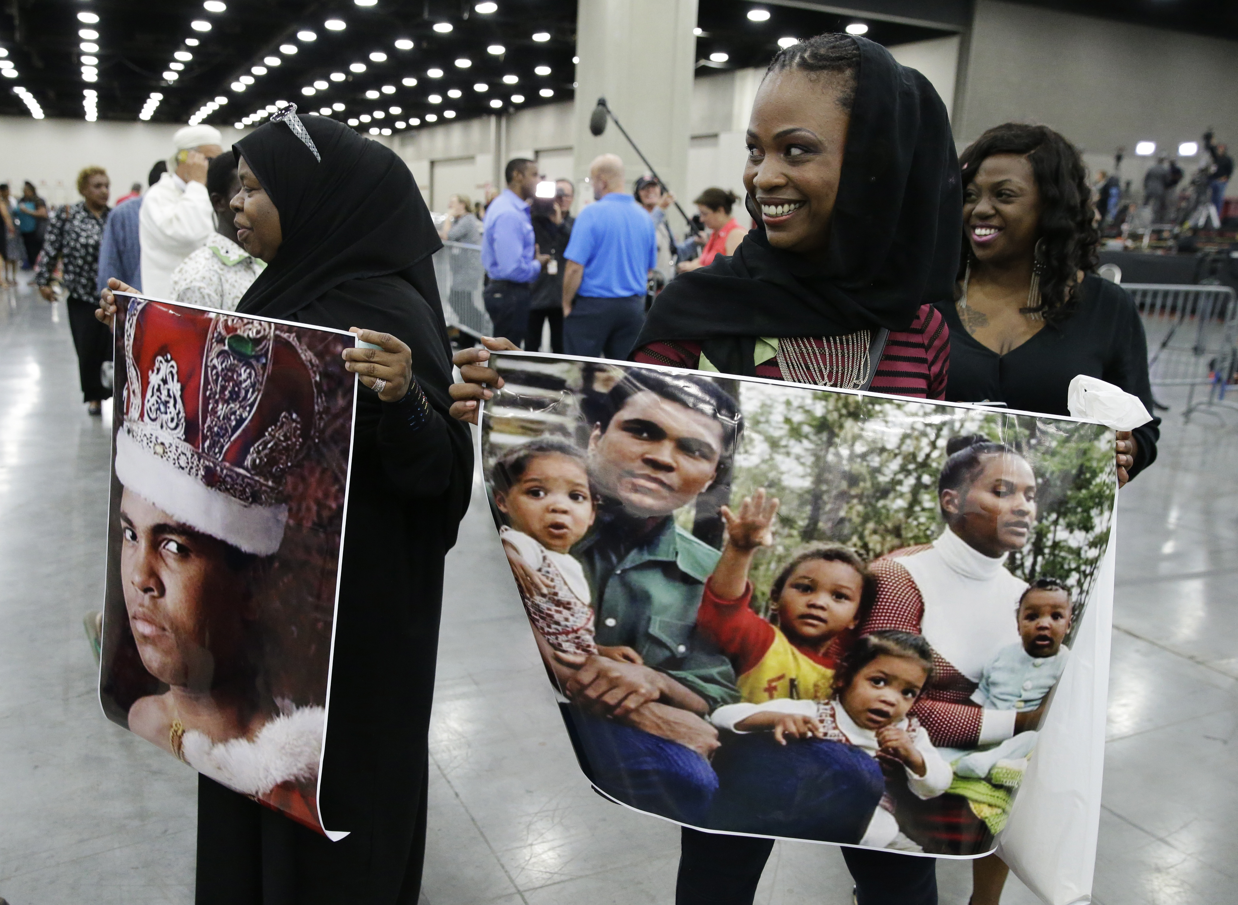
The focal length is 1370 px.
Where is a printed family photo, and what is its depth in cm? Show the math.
Pixel: (797, 591)
Edge pixels: (495, 506), (1060, 670)
Apparent span = √((1060 − 495)² + (670 − 506)²) = 588 px
Actual span ≈ 93.5 cm
Distance = focal length × actual span / apparent span = 1370 × 93.5 / 588 = 217.8 cm
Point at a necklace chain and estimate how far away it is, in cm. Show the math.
Pixel: (826, 360)
Edge pixels: (778, 360), (868, 359)
Apparent span = √((868 − 778)² + (360 − 359)²) = 90 px
Actual span ≈ 15.7 cm
Distance = focal length × actual span / apparent span = 1370 × 15.7 / 90 = 239.0 cm
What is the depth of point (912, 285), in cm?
232.9
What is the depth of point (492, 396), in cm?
229.8
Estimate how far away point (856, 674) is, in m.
2.176
